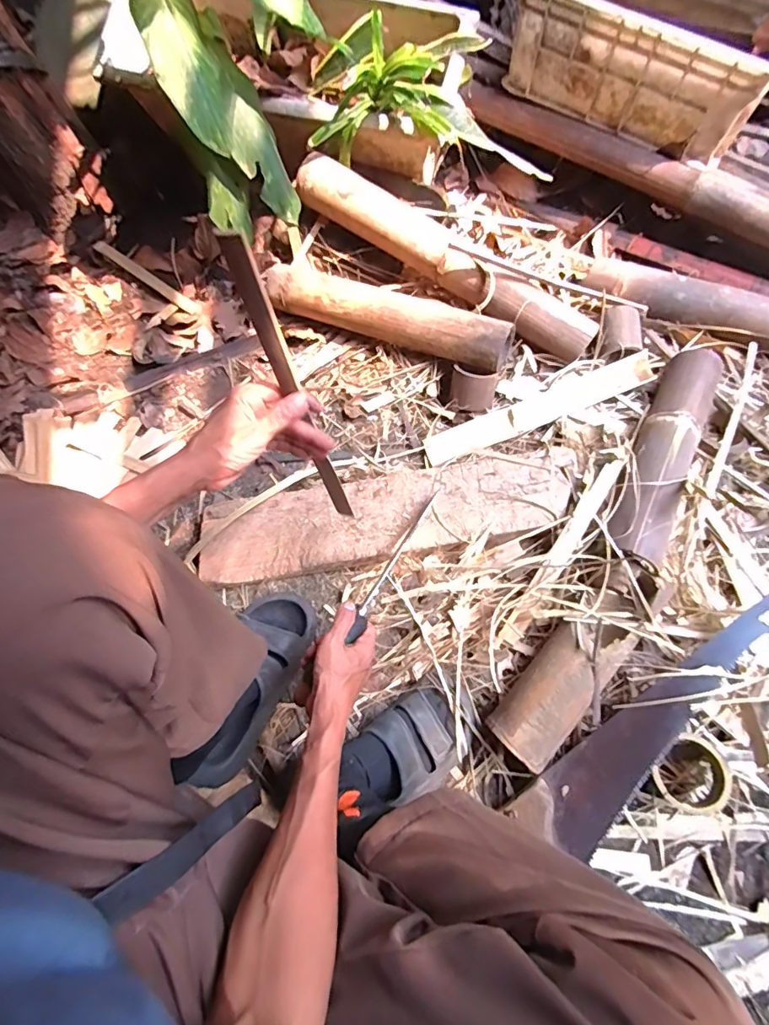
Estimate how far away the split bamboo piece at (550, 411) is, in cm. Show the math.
Opposite edges: (426, 454), (648, 361)
Physical span ~ 38.6 cm
Span in pixels = sqrt((648 - 426)**2 + (454 - 361)**2) = 241 px
Focal length ~ 490 px
Depth = focal length * physical span / span in pixels = 490 * 38.6 / 241 = 78.5 cm
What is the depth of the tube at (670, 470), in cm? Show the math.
Opposite edges: (699, 348), (631, 555)
Physical span ~ 31.0 cm
Span in pixels = sqrt((699 - 631)**2 + (555 - 348)**2) = 218 px
Depth = focal length * physical span / span in pixels = 490 * 31.0 / 218 = 69.7 cm
